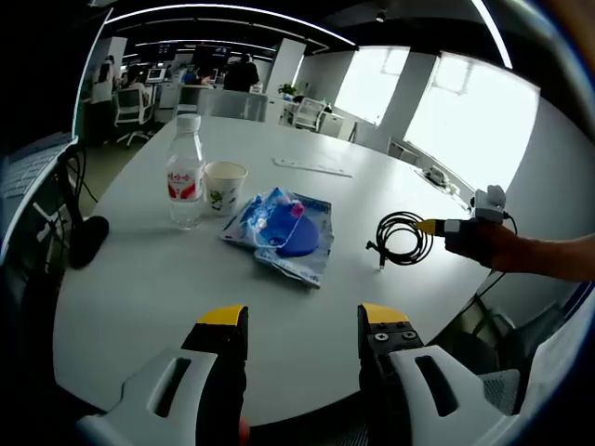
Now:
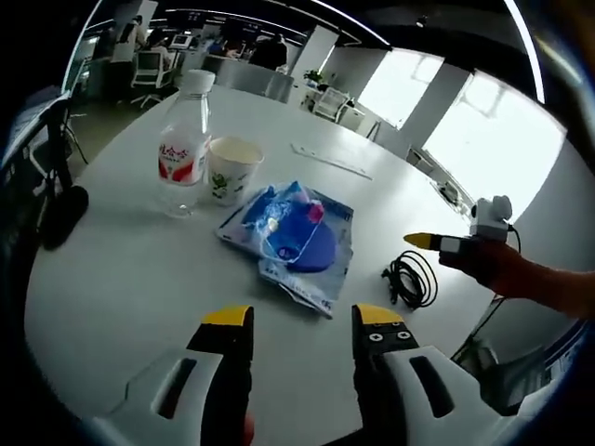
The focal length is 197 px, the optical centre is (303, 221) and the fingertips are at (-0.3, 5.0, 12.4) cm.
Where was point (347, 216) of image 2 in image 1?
[326, 209]
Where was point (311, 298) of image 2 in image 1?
[300, 274]
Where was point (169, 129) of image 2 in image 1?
[172, 161]
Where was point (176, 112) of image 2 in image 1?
[175, 148]
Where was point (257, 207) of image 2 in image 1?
[248, 212]
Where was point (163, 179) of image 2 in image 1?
[172, 199]
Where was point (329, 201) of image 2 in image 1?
[308, 199]
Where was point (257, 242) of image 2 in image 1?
[250, 235]
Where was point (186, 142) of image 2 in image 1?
[188, 169]
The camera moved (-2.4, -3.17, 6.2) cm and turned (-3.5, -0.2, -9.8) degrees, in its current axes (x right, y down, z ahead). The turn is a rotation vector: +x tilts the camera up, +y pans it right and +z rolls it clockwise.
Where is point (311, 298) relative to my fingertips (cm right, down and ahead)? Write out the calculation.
Match in image 1: (300, 274)
Lens distortion: too large to triangulate
Depth ≈ 21.0 cm
Right of the camera ≈ 1.0 cm
Down from the camera ≈ 8.7 cm
Offset = (right, down, depth) − fingertips = (1.0, 8.7, 21.0) − (-0.3, 5.0, 12.4) = (1.3, 3.7, 8.6) cm
Would closing now pinch that exact spot? no
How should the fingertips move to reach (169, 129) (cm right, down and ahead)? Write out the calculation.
Match in image 1: (172, 161)
Lens distortion: too large to triangulate
Depth ≈ 13.5 cm
Right of the camera ≈ -12.2 cm
Down from the camera ≈ -8.4 cm
Offset = (right, down, depth) − fingertips = (-12.2, -8.4, 13.5) − (-0.3, 5.0, 12.4) = (-11.9, -13.4, 1.1) cm
Would closing now pinch that exact spot? no
